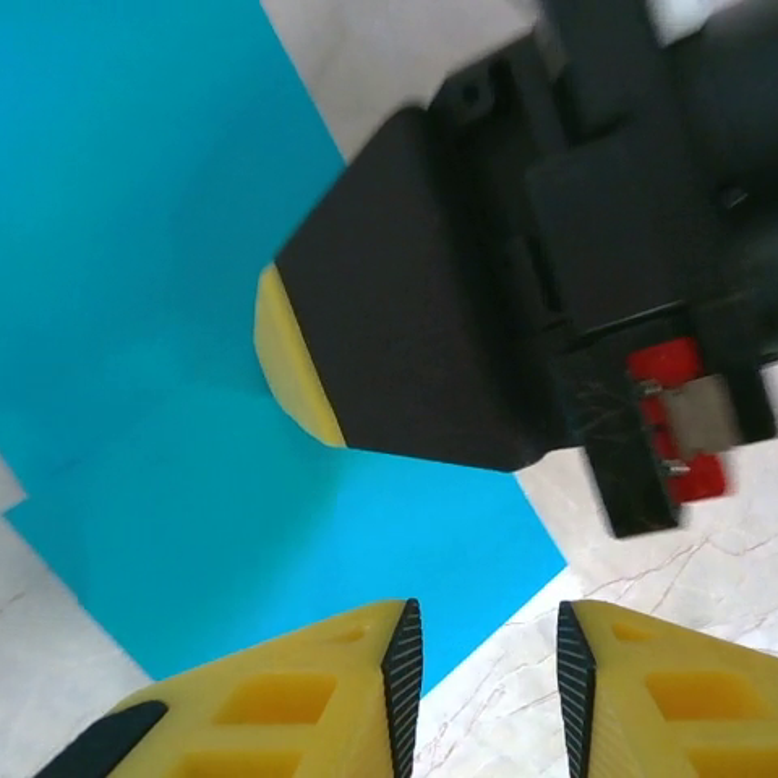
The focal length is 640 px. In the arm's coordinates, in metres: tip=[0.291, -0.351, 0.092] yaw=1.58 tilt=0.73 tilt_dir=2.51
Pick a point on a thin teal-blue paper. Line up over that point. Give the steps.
Thin teal-blue paper: pixel (156, 149)
Spot straight below the gripper: (350, 566)
Error right in the picture ≈ -0.047 m
Error up in the picture ≈ 0.093 m
Picture right, in the arm's axes = (cos(yaw), sin(yaw)) = (cos(1.58), sin(1.58)) = (-0.009, 1.000)
Picture up, in the arm's axes = (-sin(yaw), cos(yaw)) = (-1.000, -0.009)
Move = error right * picture right + error up * picture up = -0.047 * (-0.009, 1.000) + 0.093 * (-1.000, -0.009) = (-0.093, -0.048) m
Goal = tip + move = (0.291, -0.351) + (-0.093, -0.048) = (0.198, -0.399) m
Distance to move = sqrt((-0.093)^2 + (-0.048)^2) = 0.105 m
Already lined up (within 0.02 m)? 0.105 >= 0.02, so no
